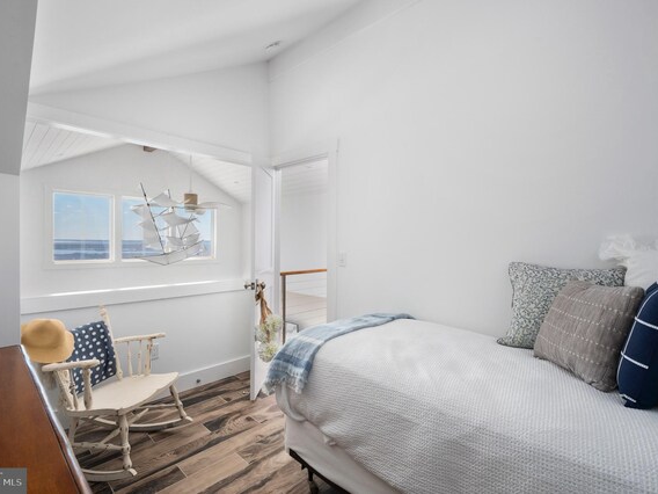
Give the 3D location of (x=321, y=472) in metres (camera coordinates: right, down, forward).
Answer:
(-0.04, 1.08, 1.60)

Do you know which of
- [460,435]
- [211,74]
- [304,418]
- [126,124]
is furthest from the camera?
[211,74]

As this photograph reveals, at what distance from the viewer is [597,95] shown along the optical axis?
5.20ft

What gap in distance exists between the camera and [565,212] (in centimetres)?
167

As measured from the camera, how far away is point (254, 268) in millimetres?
2938

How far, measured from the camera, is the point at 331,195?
8.84ft

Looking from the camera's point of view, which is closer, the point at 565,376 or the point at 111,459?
the point at 565,376

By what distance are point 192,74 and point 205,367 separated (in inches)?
101

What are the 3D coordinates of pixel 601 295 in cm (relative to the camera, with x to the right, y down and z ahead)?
(98, 17, 125)

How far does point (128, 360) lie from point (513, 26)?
10.9 ft

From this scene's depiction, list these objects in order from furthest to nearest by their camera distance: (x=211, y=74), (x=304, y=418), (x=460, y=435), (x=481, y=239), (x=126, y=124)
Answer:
(x=211, y=74) → (x=126, y=124) → (x=481, y=239) → (x=304, y=418) → (x=460, y=435)

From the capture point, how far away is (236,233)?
449 centimetres

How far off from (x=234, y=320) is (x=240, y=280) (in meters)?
0.41

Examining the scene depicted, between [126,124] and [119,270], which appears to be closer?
[126,124]

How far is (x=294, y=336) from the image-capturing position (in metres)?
1.75

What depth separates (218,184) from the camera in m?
4.45

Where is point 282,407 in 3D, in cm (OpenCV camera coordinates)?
(-24, 82, 171)

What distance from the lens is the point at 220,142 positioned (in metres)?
2.88

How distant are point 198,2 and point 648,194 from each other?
2.20 meters

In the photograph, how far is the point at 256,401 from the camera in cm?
276

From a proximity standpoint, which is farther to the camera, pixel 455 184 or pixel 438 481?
pixel 455 184

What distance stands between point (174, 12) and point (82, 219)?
2.83 metres

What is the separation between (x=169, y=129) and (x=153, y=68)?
446 mm
